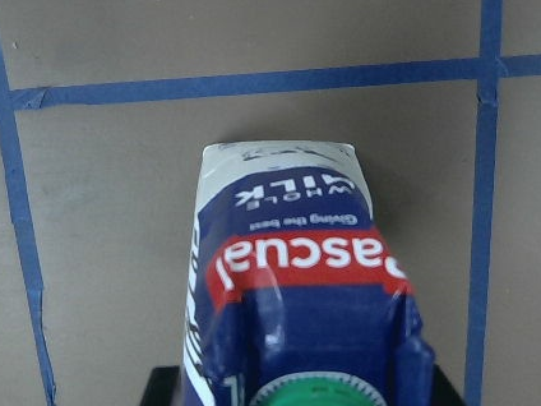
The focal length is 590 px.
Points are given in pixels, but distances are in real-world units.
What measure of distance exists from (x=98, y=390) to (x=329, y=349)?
9.69 inches

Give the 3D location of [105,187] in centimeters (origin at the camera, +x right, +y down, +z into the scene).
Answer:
(-8.3, -0.8, 29.7)

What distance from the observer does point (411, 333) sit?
5.09 inches

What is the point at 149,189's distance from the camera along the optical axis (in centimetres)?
29.8

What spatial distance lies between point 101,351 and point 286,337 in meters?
0.23

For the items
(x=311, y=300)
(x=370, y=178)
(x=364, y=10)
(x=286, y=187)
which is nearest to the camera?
(x=311, y=300)

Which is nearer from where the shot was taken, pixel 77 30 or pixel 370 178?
pixel 77 30

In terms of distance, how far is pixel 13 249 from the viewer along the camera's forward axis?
1.009 ft

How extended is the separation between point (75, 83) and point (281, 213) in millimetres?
171

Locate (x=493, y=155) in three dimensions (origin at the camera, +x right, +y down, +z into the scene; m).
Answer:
(0.110, -0.024, 0.296)

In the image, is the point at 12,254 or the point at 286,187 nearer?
the point at 286,187

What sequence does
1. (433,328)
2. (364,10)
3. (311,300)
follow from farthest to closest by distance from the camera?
(433,328)
(364,10)
(311,300)

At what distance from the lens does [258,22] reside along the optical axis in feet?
0.90

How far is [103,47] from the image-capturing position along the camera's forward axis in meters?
0.28

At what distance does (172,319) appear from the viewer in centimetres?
32.2

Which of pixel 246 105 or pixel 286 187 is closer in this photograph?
pixel 286 187

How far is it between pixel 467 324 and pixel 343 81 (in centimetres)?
14.9

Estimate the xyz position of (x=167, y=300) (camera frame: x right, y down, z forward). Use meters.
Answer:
(-0.055, 0.052, 0.319)

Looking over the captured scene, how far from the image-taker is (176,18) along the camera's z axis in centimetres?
27.1

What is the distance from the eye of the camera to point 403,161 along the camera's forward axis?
0.970 feet

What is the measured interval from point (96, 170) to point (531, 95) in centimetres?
21.5

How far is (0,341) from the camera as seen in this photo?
1.066ft

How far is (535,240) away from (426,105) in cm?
9.3
